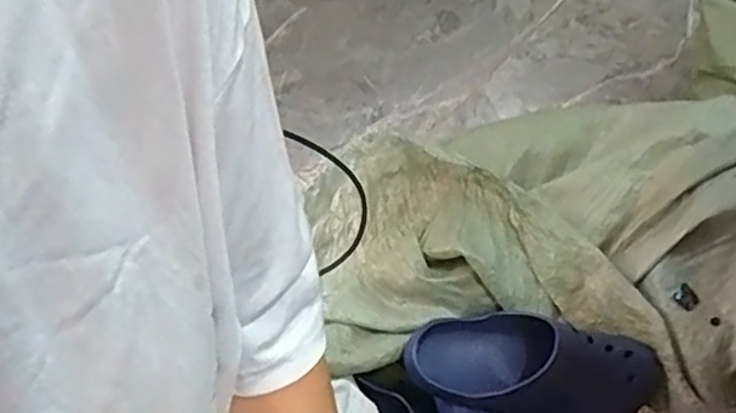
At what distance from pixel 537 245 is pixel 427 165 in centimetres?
19.2

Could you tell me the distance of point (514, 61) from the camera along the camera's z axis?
1719mm

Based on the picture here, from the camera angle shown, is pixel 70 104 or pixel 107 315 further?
pixel 107 315

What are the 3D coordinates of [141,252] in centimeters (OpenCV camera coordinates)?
(-8.2, 1.7, 25.7)

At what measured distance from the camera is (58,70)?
0.707 feet

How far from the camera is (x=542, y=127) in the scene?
1111 mm

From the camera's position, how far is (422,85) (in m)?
1.676

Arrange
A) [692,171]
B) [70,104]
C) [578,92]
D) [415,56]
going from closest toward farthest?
[70,104]
[692,171]
[578,92]
[415,56]

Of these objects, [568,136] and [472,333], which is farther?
[568,136]

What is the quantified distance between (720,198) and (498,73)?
0.822 metres

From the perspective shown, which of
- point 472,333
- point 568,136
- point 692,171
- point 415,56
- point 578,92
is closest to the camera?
point 472,333

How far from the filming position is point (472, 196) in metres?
0.994

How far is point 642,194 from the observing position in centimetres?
98.3

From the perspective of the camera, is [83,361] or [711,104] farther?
[711,104]

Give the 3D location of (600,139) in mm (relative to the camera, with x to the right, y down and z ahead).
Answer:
(345, -98, 1053)

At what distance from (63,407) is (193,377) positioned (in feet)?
0.187

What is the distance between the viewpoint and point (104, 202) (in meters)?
0.237

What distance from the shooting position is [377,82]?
1723 mm

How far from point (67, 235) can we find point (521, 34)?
169.3cm

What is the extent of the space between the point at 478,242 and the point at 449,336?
0.424 ft

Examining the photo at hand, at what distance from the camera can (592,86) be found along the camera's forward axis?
165.7 centimetres

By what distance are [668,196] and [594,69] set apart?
81.3cm

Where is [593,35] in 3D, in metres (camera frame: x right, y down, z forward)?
(0.563, -0.425, 1.784)
